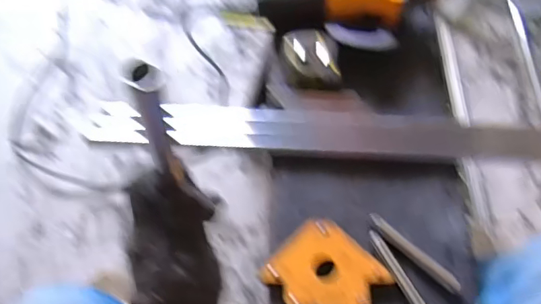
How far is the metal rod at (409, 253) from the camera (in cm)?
60.3
